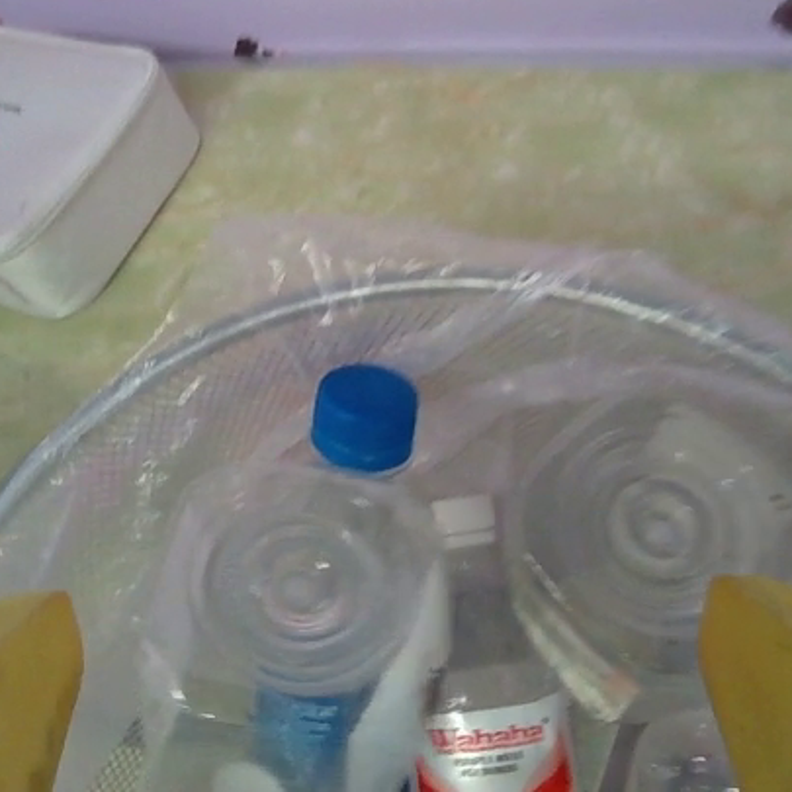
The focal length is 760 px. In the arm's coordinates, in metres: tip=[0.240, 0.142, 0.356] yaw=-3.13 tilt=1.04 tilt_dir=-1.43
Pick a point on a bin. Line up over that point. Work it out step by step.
Bin: pixel (135, 421)
Going straight down, the gripper lands at: (528, 749)
Offset right in the picture ~ -0.086 m
Offset up in the picture ~ 0.073 m
Picture right, in the arm's axes = (cos(yaw), sin(yaw)) = (cos(-3.13), sin(-3.13)) = (-1.000, -0.012)
Picture up, in the arm's axes = (-sin(yaw), cos(yaw)) = (0.012, -1.000)
Move = offset right * picture right + offset up * picture up = -0.086 * (-1.000, -0.012) + 0.073 * (0.012, -1.000) = (0.087, -0.072) m
Target = tip + move = (0.240, 0.142) + (0.087, -0.072) = (0.327, 0.070) m
Distance to move = sqrt(0.087**2 + (-0.072)**2) = 0.113 m
Lined up before moving (within 0.02 m)? 0.113 >= 0.02, so no
